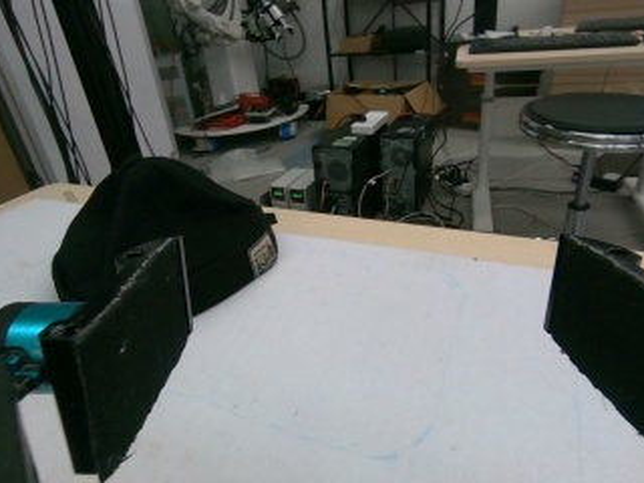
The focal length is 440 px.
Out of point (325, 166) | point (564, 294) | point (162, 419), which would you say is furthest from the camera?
point (325, 166)

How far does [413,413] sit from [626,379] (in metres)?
0.18

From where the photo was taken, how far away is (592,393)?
247 millimetres

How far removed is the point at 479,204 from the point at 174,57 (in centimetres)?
219.1

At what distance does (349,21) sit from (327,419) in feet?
11.38

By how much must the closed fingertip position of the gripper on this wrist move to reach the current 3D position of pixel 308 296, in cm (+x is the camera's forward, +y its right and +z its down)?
(23.9, -1.9, 3.8)

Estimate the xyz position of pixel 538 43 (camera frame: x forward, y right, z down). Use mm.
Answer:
(1274, 634, -582)

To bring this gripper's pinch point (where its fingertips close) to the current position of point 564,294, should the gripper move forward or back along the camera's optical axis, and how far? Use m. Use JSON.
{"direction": "back", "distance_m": 0.019}

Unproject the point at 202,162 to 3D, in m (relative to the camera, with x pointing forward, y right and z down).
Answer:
(2.807, -0.769, -0.511)

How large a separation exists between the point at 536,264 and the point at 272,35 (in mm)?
2903

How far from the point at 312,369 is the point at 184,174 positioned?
198 millimetres

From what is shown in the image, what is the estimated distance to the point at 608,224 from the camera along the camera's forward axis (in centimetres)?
162.5

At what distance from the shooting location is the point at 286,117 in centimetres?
301.2

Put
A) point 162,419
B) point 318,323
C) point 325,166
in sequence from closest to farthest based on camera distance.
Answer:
1. point 162,419
2. point 318,323
3. point 325,166

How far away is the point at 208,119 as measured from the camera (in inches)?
115.61

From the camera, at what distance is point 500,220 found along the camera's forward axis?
5.702 feet

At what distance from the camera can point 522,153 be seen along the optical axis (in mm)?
2341

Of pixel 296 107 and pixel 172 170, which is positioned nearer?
pixel 172 170

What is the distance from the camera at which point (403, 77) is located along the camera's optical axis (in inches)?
124.72

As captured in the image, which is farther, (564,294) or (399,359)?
(399,359)

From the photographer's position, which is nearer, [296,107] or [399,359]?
[399,359]

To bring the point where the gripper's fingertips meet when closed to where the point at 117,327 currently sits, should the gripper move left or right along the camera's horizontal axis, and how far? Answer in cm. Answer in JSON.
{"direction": "left", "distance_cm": 4.2}

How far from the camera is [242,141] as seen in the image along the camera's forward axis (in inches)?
122.62

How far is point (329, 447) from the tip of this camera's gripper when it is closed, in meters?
0.16

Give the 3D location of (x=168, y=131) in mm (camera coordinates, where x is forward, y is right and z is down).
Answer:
(2481, -876, -625)

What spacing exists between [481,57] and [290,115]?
1940mm

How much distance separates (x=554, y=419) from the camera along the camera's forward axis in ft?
0.77
